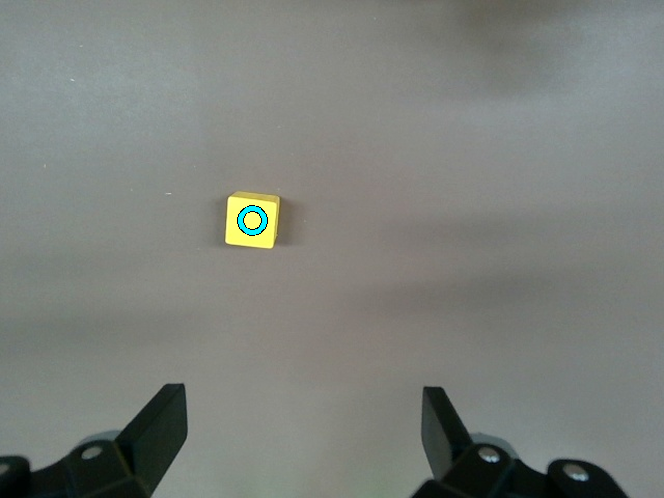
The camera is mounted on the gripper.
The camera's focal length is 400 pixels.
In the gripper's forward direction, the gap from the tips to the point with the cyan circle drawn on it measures 25.2 cm.
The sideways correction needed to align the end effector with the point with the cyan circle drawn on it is 7.0 cm to the left.
